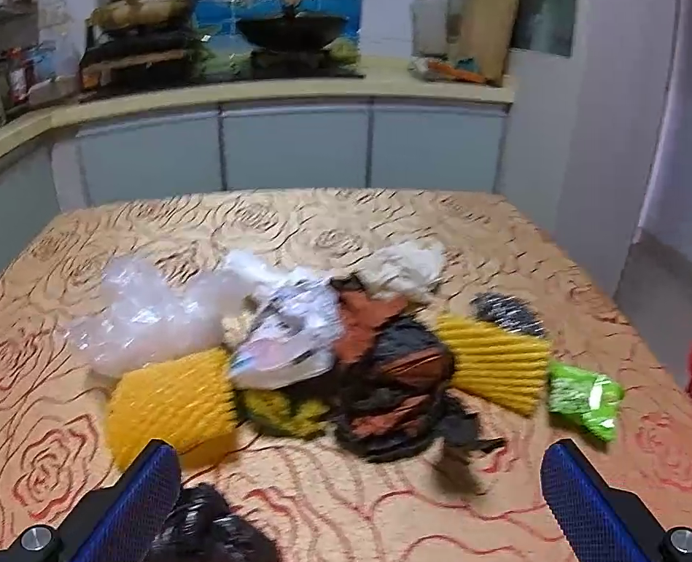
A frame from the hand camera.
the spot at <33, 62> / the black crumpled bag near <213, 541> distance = 60.3 inches
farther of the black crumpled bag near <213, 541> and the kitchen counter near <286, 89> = the kitchen counter
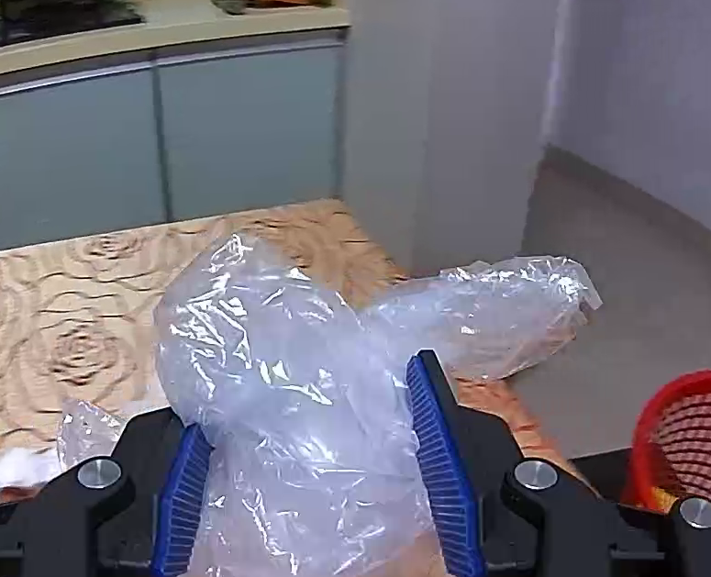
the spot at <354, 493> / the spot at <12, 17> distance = 48.9 inches
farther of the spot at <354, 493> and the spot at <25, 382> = the spot at <25, 382>
